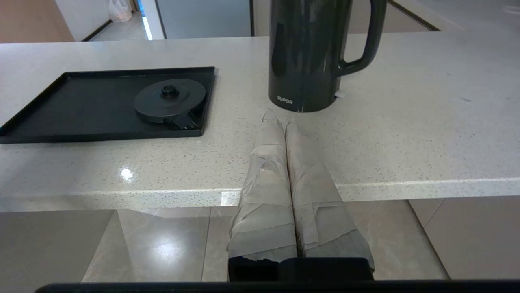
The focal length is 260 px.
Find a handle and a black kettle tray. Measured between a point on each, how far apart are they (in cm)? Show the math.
Handle: at (349, 67), depth ≈ 43.8 cm
Black kettle tray: at (82, 111), depth ≈ 46.4 cm
Gap in the image plane ≈ 47.2 cm
Depth gap = 46.4 - 43.8 = 2.6 cm
Straight-line distance = √(gap in the image plane² + depth gap²) = √(47.2² + 2.6²) = 47.3 cm
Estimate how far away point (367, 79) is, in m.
0.56
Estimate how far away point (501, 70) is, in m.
0.58
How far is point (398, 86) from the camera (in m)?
0.54
